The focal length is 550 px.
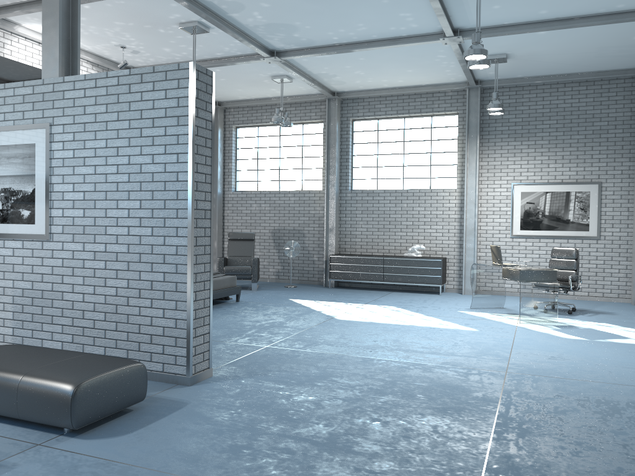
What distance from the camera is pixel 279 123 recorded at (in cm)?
1016

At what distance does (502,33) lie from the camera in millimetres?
7396

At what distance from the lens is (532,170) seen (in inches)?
398

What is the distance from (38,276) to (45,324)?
429 millimetres

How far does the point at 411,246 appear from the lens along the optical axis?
10965 mm

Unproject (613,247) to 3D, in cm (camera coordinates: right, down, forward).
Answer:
(518, 17, 963)

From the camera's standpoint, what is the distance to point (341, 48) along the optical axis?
27.2ft

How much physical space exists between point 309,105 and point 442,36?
4.46 m

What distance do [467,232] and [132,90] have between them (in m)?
7.41

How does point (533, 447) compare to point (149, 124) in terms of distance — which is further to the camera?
point (149, 124)

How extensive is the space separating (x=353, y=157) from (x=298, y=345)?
655 cm

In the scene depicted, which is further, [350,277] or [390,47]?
[350,277]

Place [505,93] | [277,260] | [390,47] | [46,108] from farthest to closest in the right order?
[277,260] → [505,93] → [390,47] → [46,108]

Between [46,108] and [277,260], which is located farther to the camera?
[277,260]

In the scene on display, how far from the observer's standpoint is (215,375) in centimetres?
456

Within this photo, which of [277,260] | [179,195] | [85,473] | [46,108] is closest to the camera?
[85,473]

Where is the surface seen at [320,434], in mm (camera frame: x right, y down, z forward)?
(17, 1185, 3320)

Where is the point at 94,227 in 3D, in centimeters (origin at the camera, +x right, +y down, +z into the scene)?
(-187, -9, 460)

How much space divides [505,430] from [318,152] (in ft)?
29.8

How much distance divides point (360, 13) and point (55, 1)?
3758 millimetres

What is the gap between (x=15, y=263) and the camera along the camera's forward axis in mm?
4949

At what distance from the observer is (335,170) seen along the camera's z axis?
442 inches

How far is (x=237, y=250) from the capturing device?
36.3 ft
